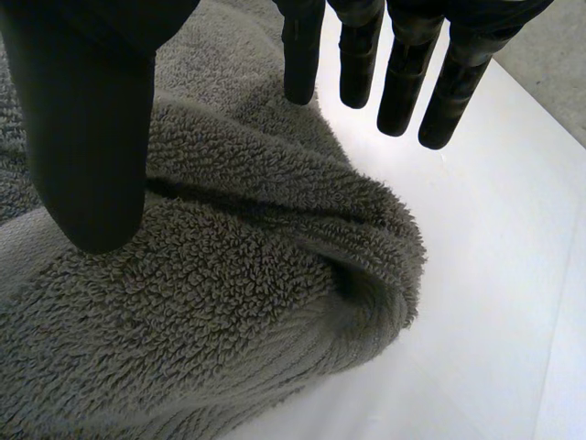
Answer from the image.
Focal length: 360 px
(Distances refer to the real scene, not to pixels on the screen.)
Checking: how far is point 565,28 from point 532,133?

The distance is about 15.2 centimetres.

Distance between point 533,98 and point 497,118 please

It's about 13.0 centimetres.

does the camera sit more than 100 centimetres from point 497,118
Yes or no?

no

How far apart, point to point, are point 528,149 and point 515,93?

That's roughly 10.5 centimetres.

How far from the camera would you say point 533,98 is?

Close to 55.5 centimetres.

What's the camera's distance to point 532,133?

Roughly 50.4 centimetres from the viewpoint.

